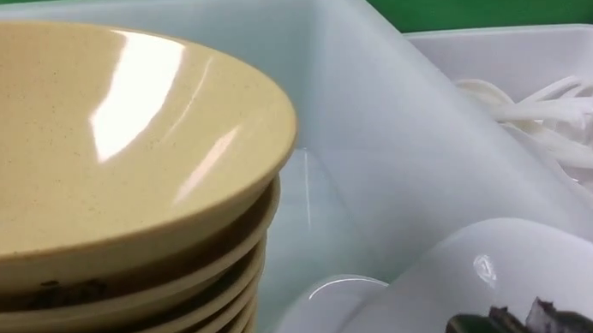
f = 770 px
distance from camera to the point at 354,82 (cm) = 60.8
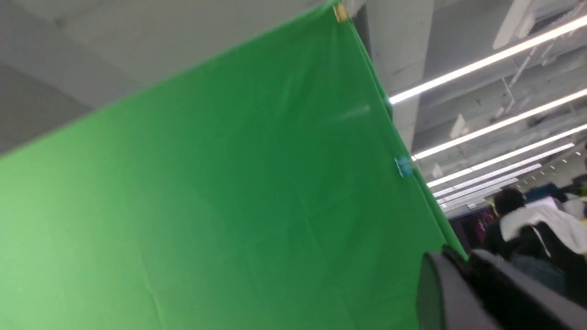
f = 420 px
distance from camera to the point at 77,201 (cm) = 69.9
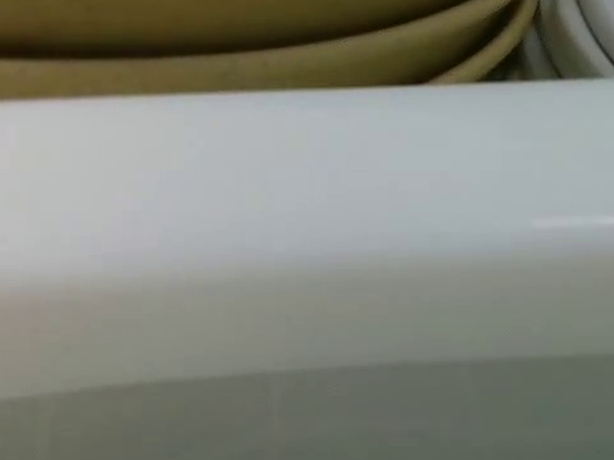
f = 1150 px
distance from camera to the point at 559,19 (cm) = 21.1
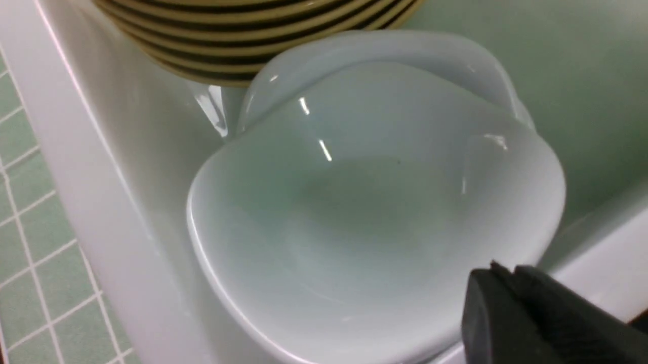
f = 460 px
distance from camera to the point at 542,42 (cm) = 29.5
